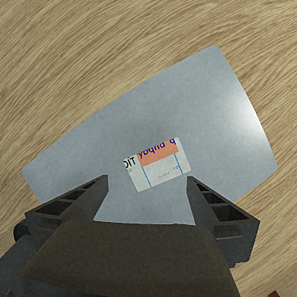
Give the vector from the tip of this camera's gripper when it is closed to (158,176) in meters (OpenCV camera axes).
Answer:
(0.017, 0.010, 0.112)

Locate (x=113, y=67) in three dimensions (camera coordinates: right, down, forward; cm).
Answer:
(-5.2, -11.6, 25.7)

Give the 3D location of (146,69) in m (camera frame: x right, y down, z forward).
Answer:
(-0.003, -0.113, 0.257)

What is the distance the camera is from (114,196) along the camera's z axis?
0.284 metres

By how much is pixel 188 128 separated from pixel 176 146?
1.19 inches

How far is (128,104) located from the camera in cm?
26.4

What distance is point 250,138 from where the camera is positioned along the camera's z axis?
0.267 m

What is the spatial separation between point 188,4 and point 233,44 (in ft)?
0.316

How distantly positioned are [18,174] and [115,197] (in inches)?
7.26

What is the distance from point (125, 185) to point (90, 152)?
2.85 inches

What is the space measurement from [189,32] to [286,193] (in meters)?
0.321

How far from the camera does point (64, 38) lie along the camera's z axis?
250 millimetres

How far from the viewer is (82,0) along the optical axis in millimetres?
239

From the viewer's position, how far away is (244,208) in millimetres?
285

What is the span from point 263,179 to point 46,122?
0.363 m

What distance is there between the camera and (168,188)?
0.281m

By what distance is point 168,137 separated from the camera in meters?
0.269

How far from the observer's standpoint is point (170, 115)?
265mm

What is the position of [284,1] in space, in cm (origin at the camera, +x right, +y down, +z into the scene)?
(25.9, -28.6, 22.5)
